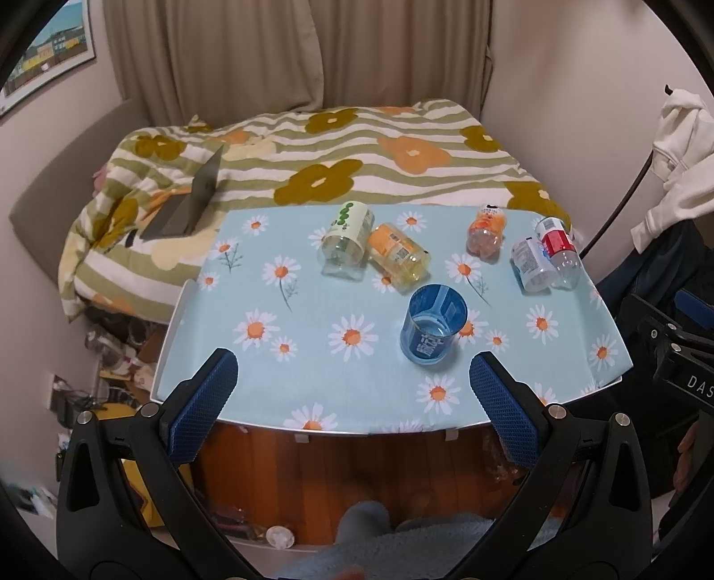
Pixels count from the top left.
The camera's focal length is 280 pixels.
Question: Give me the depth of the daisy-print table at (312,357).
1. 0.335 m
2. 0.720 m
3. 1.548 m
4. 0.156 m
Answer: 1. 0.335 m

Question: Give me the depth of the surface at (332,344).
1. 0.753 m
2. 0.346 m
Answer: 2. 0.346 m

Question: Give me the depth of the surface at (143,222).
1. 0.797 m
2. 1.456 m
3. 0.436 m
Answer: 1. 0.797 m

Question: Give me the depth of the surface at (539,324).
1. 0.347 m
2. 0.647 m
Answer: 1. 0.347 m

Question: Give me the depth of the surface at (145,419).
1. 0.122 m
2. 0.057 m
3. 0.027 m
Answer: 2. 0.057 m

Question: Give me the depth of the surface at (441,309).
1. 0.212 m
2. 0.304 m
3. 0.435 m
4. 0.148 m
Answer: 2. 0.304 m

